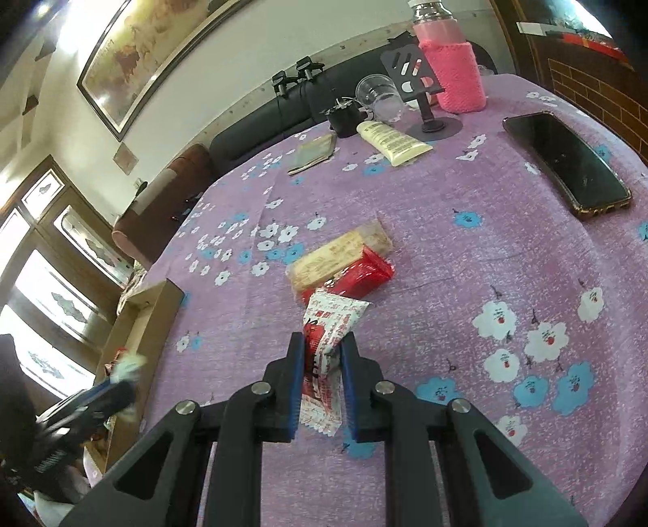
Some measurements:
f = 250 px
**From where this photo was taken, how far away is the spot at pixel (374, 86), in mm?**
330mm

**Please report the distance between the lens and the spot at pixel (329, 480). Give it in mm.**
103mm

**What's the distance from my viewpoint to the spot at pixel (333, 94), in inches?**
42in

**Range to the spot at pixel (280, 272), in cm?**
24cm

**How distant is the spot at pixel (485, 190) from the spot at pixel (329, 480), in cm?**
23cm

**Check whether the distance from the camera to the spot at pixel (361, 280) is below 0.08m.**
no

